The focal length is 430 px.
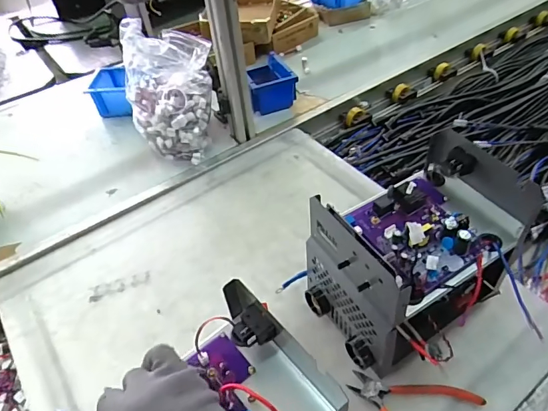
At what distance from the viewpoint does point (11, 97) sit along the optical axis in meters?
1.079

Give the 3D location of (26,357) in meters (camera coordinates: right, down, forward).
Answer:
(-0.329, 0.202, 0.588)

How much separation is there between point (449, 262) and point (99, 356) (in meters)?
0.456

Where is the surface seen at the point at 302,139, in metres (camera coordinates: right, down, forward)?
(0.057, -0.130, 0.848)

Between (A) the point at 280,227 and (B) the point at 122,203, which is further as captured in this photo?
(B) the point at 122,203

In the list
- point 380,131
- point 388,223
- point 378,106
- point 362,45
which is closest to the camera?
point 388,223

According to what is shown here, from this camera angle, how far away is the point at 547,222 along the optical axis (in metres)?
0.691

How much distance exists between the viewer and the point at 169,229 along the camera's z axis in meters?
0.719

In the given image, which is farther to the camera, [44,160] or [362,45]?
[362,45]

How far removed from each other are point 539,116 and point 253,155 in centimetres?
63.7

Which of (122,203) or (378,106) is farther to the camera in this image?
(378,106)

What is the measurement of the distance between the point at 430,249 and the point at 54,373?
0.493 metres

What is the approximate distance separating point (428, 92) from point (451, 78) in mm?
80

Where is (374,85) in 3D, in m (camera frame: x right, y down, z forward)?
(0.233, -0.277, 0.986)

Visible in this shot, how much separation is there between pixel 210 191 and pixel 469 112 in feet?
1.953

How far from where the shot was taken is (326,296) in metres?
0.534

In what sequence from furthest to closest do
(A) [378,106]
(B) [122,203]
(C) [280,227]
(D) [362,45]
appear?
(D) [362,45] → (A) [378,106] → (B) [122,203] → (C) [280,227]

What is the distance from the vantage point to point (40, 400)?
1.784ft

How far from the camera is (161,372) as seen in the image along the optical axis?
322 millimetres

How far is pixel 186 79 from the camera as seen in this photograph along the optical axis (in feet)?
2.533

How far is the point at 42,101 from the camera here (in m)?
1.063

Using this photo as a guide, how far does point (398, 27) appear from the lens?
1182 mm

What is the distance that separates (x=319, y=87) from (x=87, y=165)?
1.716ft
